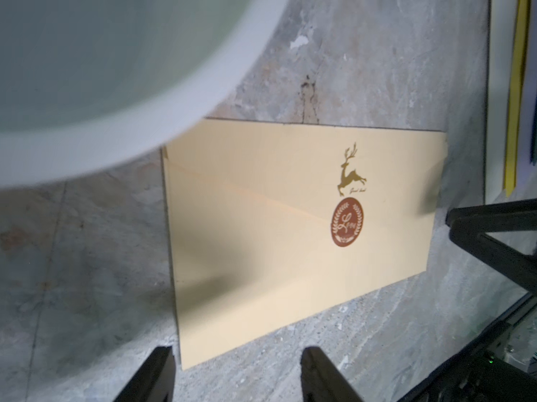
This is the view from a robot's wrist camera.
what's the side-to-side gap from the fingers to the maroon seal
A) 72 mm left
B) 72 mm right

B

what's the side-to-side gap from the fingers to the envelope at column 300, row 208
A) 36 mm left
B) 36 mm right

B

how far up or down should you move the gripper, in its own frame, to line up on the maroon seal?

19 mm up

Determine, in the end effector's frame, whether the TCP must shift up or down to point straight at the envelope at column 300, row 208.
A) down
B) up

B

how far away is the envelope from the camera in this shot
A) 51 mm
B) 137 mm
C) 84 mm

B

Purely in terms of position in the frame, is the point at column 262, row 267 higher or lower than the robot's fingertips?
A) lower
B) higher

B

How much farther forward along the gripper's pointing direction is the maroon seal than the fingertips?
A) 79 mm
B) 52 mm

A

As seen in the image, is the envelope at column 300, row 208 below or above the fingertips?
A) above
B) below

A

